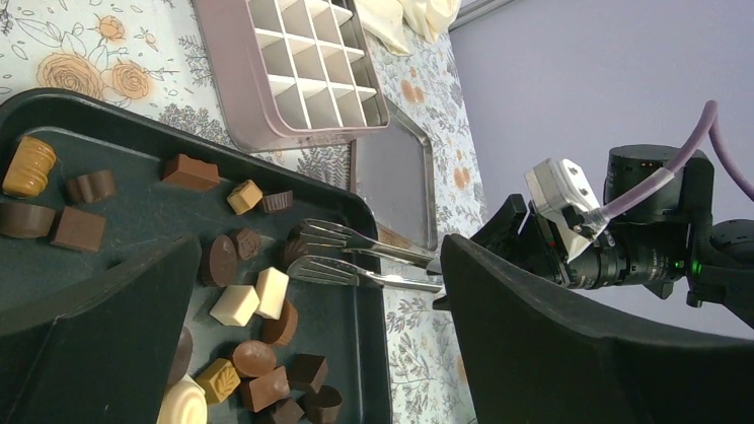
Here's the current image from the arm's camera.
**Question:** Please report the left/right offset of the black tray at pixel (x=6, y=271) from the gripper. Give it in cm. Use signs: + is left.
**Answer:** 16.4

**Question:** How far ahead of your fingertips is the black tray at pixel (x=6, y=271), counting only the way the gripper faces? Give it in cm.
**Answer:** 2.8

